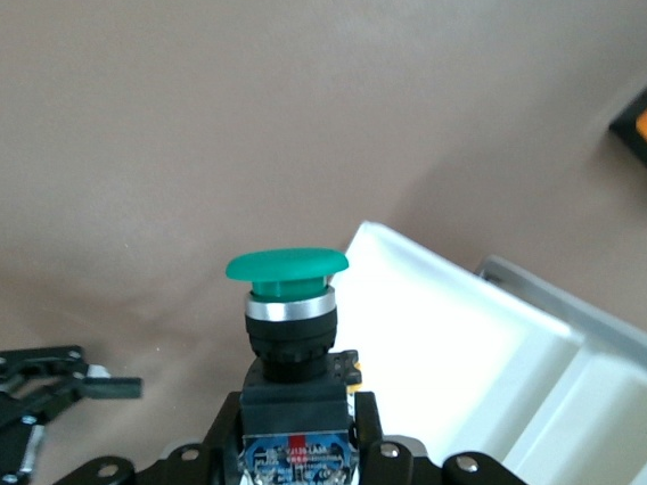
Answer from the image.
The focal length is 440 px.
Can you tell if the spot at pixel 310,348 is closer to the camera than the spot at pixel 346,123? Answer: Yes.
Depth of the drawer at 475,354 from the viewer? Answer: About 0.322 metres.
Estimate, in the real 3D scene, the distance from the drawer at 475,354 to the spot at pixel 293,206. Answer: About 0.181 metres.
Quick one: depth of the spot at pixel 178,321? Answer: About 0.381 metres.
